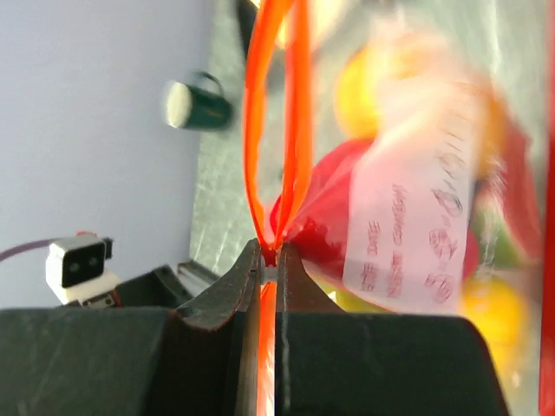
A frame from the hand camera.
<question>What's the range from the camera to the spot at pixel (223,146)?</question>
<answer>72.7 cm</answer>
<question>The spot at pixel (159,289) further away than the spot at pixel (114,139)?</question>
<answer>no</answer>
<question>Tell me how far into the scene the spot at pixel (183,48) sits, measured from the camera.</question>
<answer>76.6 cm</answer>
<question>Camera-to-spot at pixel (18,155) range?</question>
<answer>60.1 cm</answer>
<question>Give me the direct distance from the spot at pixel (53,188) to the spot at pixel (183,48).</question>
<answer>40.7 cm</answer>
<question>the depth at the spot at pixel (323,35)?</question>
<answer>52.5 cm</answer>
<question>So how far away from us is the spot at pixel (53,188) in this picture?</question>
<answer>64.4 cm</answer>
